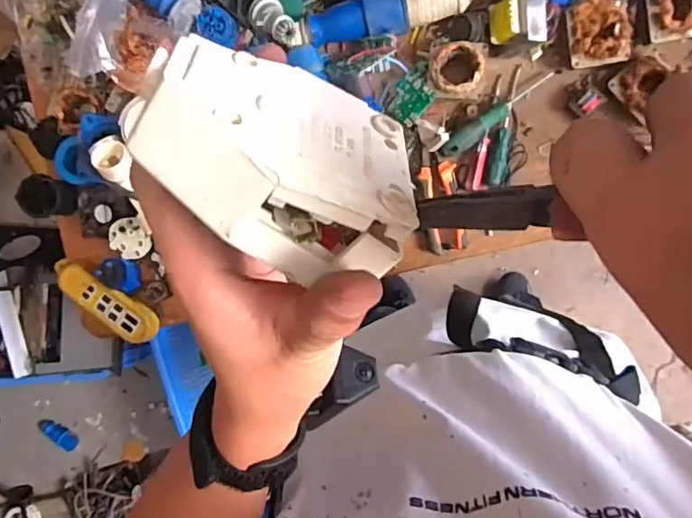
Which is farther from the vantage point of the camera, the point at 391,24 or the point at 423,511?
the point at 391,24

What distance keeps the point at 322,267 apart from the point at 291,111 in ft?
0.171

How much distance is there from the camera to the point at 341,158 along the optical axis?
0.175m

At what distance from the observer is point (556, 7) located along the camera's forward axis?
2.449 ft

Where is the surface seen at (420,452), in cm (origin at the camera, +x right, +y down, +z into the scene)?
(4.9, 12.7, 35.8)

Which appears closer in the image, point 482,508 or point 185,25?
point 482,508

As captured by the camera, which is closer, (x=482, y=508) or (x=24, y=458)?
(x=482, y=508)

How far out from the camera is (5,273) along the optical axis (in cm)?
112.9

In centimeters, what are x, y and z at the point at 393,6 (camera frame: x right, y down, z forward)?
(6.6, -35.3, 74.2)

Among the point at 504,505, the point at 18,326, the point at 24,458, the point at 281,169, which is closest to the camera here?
the point at 281,169

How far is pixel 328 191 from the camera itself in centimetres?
15.8

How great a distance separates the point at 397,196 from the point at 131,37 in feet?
2.176

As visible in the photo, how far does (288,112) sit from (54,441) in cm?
180.3

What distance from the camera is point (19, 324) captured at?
1158mm

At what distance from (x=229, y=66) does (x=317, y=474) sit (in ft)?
1.103

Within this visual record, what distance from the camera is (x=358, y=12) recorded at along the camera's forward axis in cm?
75.6

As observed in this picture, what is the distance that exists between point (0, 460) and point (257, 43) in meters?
1.552

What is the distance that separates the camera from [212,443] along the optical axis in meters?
0.255

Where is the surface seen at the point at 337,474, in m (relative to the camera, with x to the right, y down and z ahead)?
(-0.007, 0.162, 0.407)

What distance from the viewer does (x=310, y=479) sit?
41.2 cm

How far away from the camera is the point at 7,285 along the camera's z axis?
1.141 meters

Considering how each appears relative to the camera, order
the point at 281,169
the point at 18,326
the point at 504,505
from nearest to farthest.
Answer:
the point at 281,169 → the point at 504,505 → the point at 18,326

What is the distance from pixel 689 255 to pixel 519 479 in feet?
0.802
